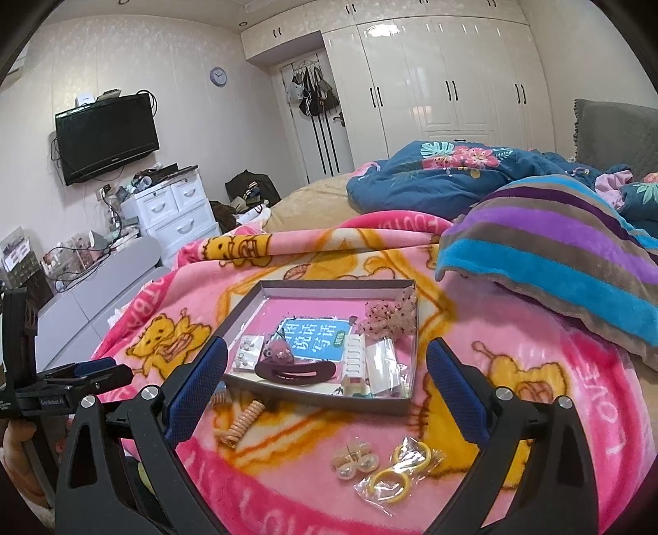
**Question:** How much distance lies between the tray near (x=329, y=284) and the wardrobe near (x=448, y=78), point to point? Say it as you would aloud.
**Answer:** two hundred sixty-four centimetres

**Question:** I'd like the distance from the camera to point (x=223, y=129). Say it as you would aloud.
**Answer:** two hundred six centimetres

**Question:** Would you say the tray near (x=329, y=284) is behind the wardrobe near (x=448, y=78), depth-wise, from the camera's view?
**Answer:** no

